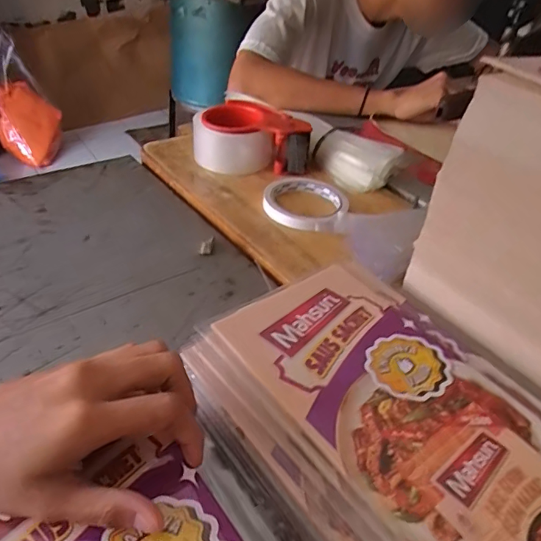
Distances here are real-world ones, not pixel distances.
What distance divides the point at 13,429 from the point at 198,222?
1.053 feet

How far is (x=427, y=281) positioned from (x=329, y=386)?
0.125 meters

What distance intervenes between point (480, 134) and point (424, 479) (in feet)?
0.680

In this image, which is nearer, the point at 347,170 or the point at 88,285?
the point at 88,285

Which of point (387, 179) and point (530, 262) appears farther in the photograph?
point (387, 179)

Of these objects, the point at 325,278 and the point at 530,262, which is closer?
the point at 530,262

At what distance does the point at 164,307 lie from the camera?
0.411 metres

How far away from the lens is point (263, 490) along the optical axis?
0.280m

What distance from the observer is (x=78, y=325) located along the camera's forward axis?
0.386 metres

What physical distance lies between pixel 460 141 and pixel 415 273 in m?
0.107

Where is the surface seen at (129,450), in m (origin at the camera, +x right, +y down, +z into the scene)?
(-0.075, 0.095, 0.250)

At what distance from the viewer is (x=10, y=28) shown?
7.793ft

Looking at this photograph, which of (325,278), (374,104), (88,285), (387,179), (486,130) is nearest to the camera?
(486,130)

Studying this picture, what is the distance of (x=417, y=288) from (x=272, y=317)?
0.398ft

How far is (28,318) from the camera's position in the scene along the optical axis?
1.260 ft

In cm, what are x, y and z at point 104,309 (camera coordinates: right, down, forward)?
(-14.2, 3.3, 40.3)

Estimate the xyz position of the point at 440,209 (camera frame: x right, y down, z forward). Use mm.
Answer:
(120, -43, 333)

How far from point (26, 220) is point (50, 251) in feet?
0.221

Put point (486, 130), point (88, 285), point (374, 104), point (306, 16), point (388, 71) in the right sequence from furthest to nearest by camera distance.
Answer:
1. point (388, 71)
2. point (306, 16)
3. point (374, 104)
4. point (88, 285)
5. point (486, 130)

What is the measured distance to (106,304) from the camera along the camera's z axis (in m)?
0.407

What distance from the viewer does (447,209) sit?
1.083 feet

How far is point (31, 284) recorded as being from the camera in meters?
0.412

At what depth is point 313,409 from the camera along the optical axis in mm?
280
